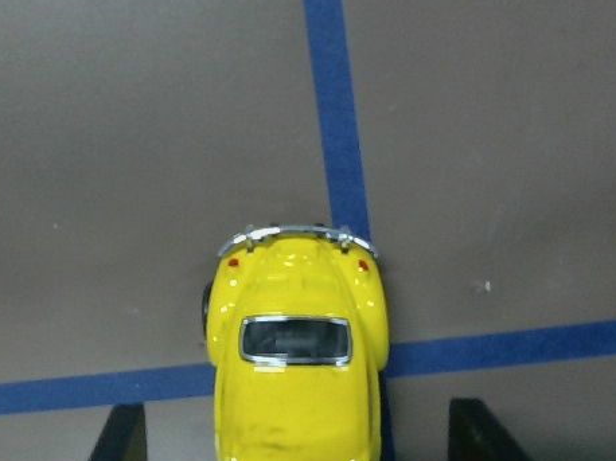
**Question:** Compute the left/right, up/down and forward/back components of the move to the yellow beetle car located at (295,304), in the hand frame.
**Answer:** left 0.000 m, up 0.033 m, back 0.002 m

